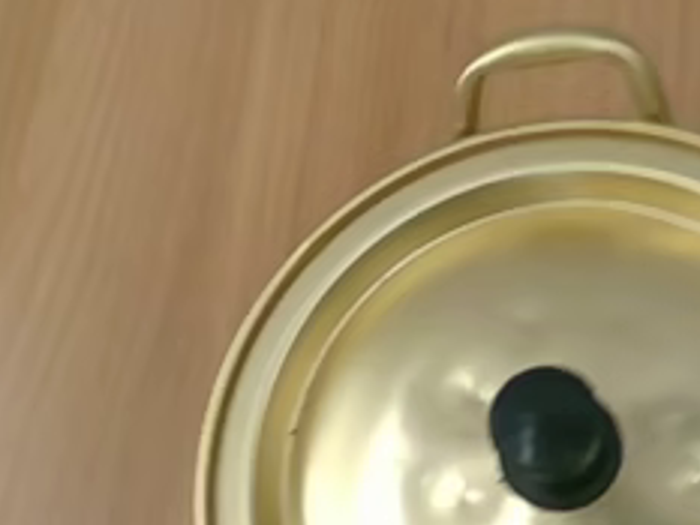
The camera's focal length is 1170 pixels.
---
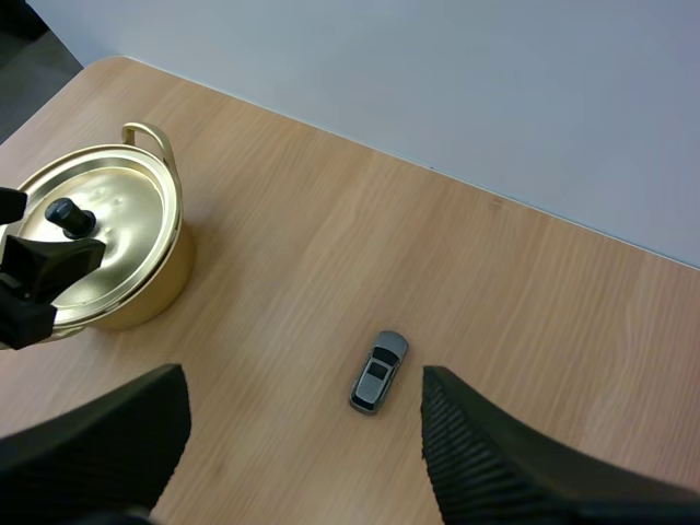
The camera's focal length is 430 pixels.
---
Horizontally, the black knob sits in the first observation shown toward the right.
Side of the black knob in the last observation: left.
